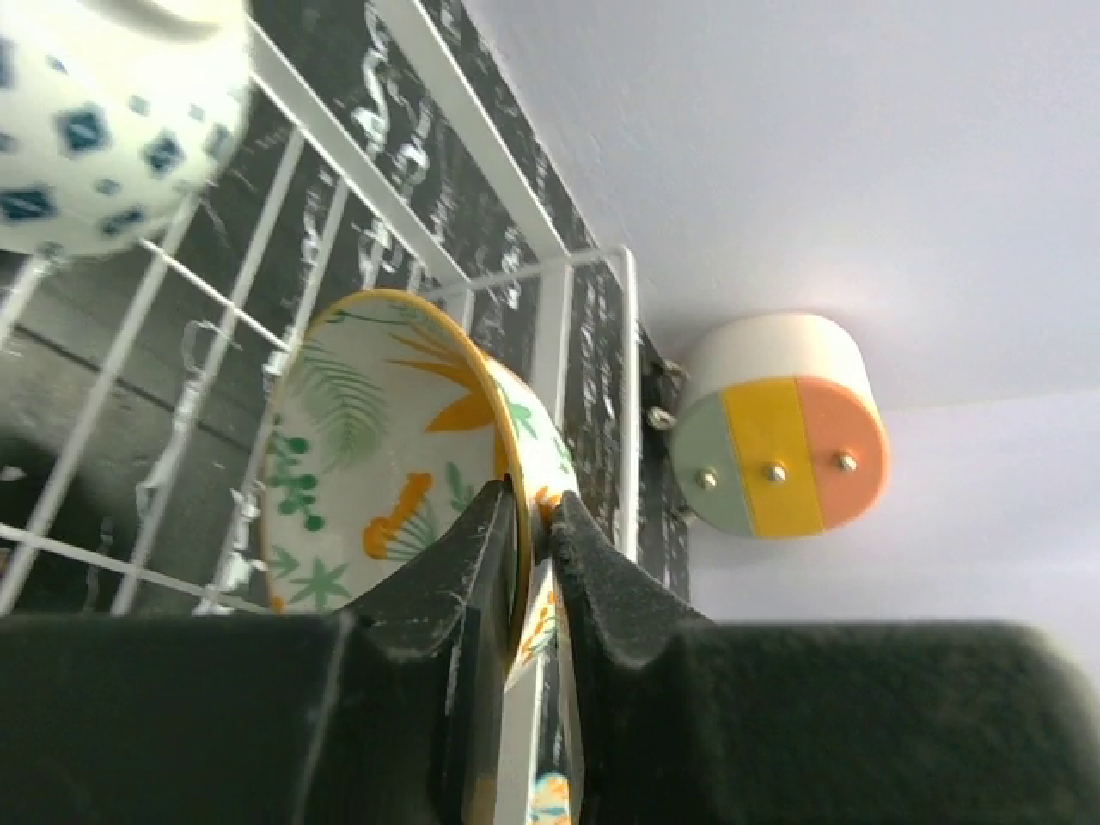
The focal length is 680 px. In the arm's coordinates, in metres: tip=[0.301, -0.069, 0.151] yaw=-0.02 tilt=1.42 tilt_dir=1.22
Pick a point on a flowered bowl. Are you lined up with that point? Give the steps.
Flowered bowl: pixel (399, 416)
Where the gripper would land if it went straight down: (107, 541)
Offset right in the picture ≈ 0.027 m
Offset up in the picture ≈ 0.038 m
Picture right, in the arm's axes = (cos(yaw), sin(yaw)) = (cos(-0.02), sin(-0.02)) = (1.000, -0.020)
Picture up, in the arm's axes = (-sin(yaw), cos(yaw)) = (0.020, 1.000)
Move = offset right × picture right + offset up × picture up = 0.027 × (1.000, -0.020) + 0.038 × (0.020, 1.000) = (0.028, 0.037) m
Target = tip + move = (0.301, -0.069) + (0.028, 0.037) = (0.329, -0.032) m
Length of the move = √(0.028² + 0.037²) = 0.046 m
Lined up (within 0.02 m)? 0.046 ≥ 0.02, so no
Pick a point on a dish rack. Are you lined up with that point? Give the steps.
Dish rack: pixel (318, 129)
Where the gripper would land if it went straight down: (107, 541)
Offset right in the picture ≈ 0.015 m
Offset up in the picture ≈ 0.154 m
Picture right, in the arm's axes = (cos(yaw), sin(yaw)) = (cos(-0.02), sin(-0.02)) = (1.000, -0.020)
Picture up, in the arm's axes = (-sin(yaw), cos(yaw)) = (0.020, 1.000)
Move = offset right × picture right + offset up × picture up = 0.015 × (1.000, -0.020) + 0.154 × (0.020, 1.000) = (0.018, 0.154) m
Target = tip + move = (0.301, -0.069) + (0.018, 0.154) = (0.319, 0.085) m
Length of the move = √(0.018² + 0.154²) = 0.155 m
Lined up (within 0.02 m)? 0.155 ≥ 0.02, so no
